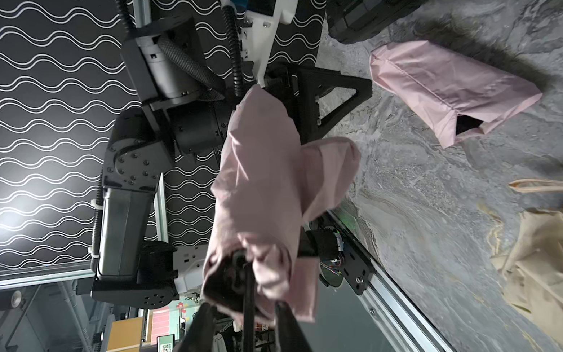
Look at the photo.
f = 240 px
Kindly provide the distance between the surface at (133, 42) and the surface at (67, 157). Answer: ~494 millimeters
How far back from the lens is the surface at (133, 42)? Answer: ~200 millimeters
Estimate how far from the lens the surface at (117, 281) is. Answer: ~324 millimeters
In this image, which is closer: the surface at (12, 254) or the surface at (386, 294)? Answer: The surface at (386, 294)
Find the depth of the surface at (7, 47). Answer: ~391 millimeters
